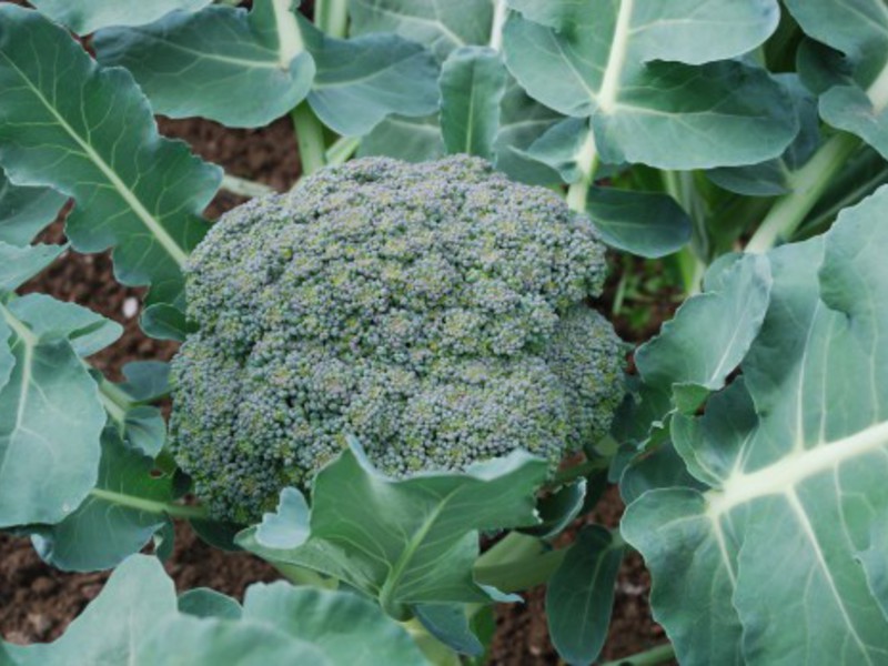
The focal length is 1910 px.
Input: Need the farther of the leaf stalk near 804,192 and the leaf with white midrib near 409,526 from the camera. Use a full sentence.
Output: Between the leaf stalk near 804,192 and the leaf with white midrib near 409,526, the more distant from the lens is the leaf stalk.
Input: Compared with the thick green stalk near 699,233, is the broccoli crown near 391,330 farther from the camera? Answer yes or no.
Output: No.
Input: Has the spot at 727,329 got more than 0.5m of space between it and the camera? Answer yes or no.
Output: Yes.
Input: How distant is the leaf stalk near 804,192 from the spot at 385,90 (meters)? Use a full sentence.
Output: The vector from the spot at 385,90 to the leaf stalk near 804,192 has a length of 0.19m.
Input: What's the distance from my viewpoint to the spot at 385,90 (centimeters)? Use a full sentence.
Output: The distance from the camera to the spot at 385,90 is 84cm.
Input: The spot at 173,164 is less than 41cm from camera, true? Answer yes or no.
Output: No.
